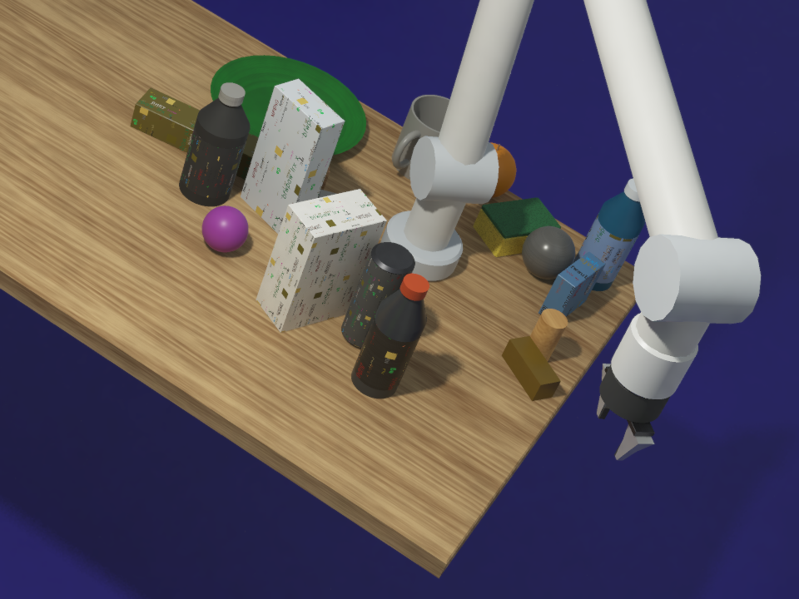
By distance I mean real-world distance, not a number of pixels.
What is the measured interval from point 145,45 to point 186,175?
1.015 ft

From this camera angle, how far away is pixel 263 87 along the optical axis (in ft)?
6.994

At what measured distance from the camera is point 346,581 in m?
2.528

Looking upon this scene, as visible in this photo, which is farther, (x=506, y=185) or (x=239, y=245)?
(x=506, y=185)

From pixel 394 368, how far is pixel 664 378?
0.405 m

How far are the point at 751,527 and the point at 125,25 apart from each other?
1.547 meters

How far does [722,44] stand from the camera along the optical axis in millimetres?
4264

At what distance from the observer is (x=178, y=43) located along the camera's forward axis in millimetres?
2152

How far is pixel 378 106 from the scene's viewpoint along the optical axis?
3539mm

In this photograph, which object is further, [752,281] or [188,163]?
[188,163]

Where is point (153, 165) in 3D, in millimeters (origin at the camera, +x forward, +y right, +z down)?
(1945, -314, -170)

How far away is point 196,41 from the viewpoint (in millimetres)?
2170

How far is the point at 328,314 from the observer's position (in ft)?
6.003

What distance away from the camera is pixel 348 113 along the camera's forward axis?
213.0 cm

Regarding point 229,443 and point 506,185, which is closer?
point 506,185

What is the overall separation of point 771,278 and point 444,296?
1782 millimetres

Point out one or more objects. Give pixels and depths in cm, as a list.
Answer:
- ball [225, 229]: 182.8 cm

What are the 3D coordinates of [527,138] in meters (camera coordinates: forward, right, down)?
(3.631, 0.304, -0.384)
